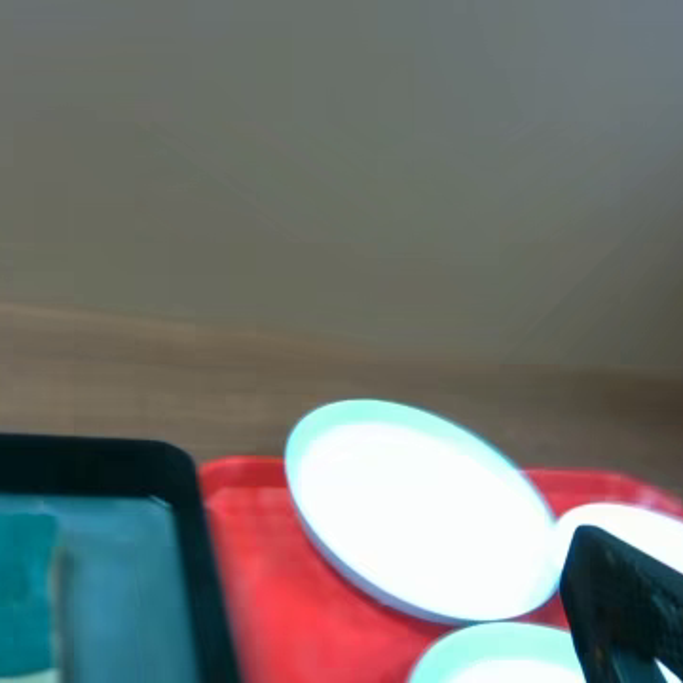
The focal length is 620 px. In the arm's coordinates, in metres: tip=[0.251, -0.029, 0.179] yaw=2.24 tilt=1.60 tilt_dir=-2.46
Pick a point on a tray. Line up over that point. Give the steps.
Tray: pixel (266, 551)
Going straight down, the gripper lands: below the image
Error right in the image ≈ 0.050 m
Error up in the image ≈ 0.209 m
Image right, in the arm's axes = (cos(yaw), sin(yaw)) = (cos(2.24), sin(2.24)) = (-0.620, 0.784)
Image up, in the arm's axes = (-sin(yaw), cos(yaw)) = (-0.784, -0.620)
Move = error right · image right + error up · image up = 0.050 · (-0.620, 0.784) + 0.209 · (-0.784, -0.620) = (-0.195, -0.090) m
Target = tip + move = (0.251, -0.029) + (-0.195, -0.090) = (0.056, -0.119) m
Distance to move = √((-0.195)² + (-0.090)²) = 0.215 m
Lined up before moving (within 0.02 m)? 0.215 ≥ 0.02, so no
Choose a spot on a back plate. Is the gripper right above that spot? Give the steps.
Back plate: pixel (420, 511)
Going straight down, the gripper lands: below the image
Error right in the image ≈ 0.159 m
Error up in the image ≈ 0.268 m
Image right, in the arm's axes = (cos(yaw), sin(yaw)) = (cos(2.24), sin(2.24)) = (-0.620, 0.784)
Image up, in the arm's axes = (-sin(yaw), cos(yaw)) = (-0.784, -0.620)
Move = error right · image right + error up · image up = 0.159 · (-0.620, 0.784) + 0.268 · (-0.784, -0.620) = (-0.309, -0.042) m
Target = tip + move = (0.251, -0.029) + (-0.309, -0.042) = (-0.058, -0.071) m
Distance to move = √((-0.309)² + (-0.042)²) = 0.312 m
Lined up (within 0.02 m)? 0.312 ≥ 0.02, so no
